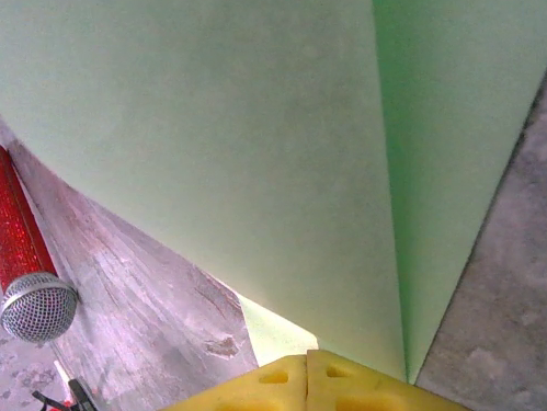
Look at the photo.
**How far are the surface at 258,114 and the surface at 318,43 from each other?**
Around 19 mm.

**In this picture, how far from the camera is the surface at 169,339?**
Roughly 181 mm from the viewpoint.

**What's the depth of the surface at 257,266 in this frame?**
Roughly 99 mm.

